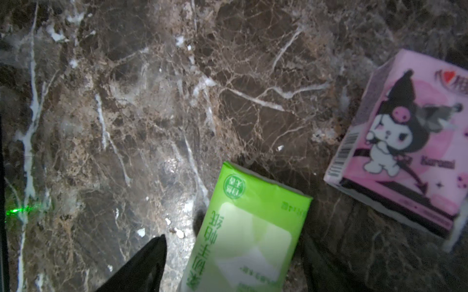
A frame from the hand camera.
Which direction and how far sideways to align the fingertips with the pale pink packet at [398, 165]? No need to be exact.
Right 8 centimeters

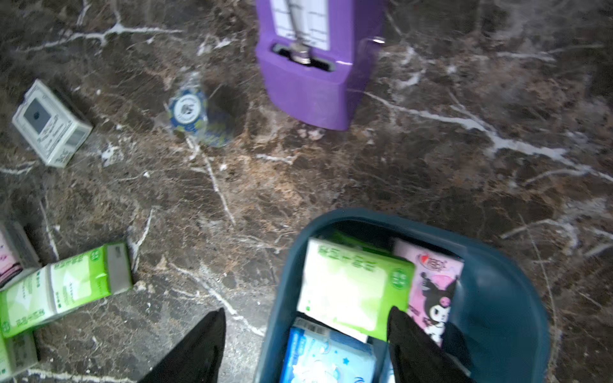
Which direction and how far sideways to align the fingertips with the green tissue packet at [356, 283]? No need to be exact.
Right 3 centimeters

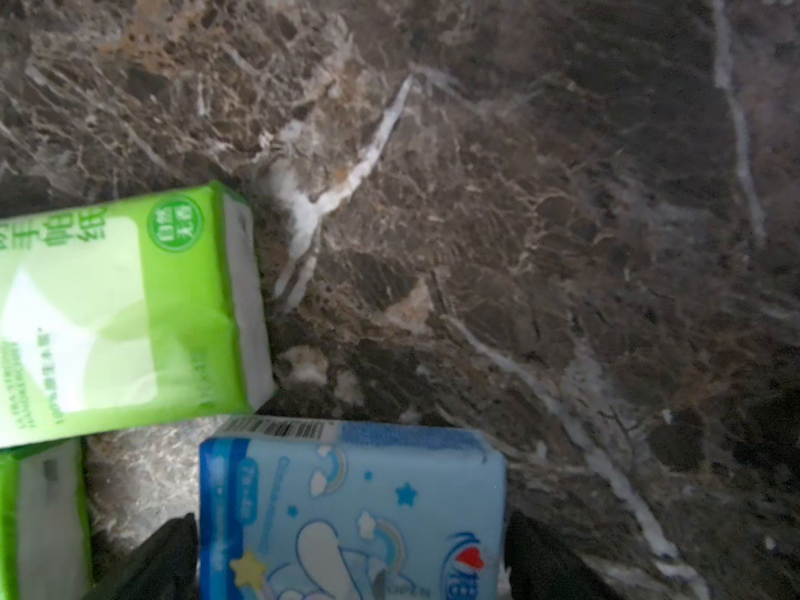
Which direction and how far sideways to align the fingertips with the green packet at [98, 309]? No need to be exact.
Left 6 centimeters

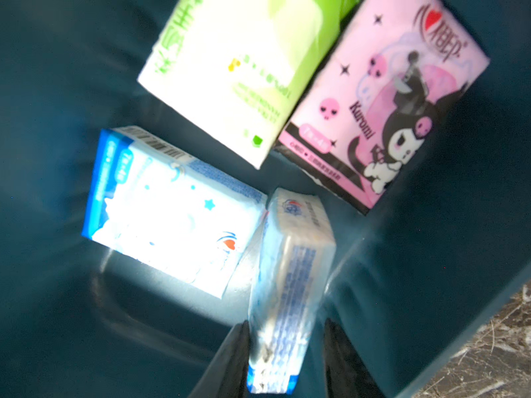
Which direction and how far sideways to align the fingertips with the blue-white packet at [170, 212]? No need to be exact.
Left 5 centimeters

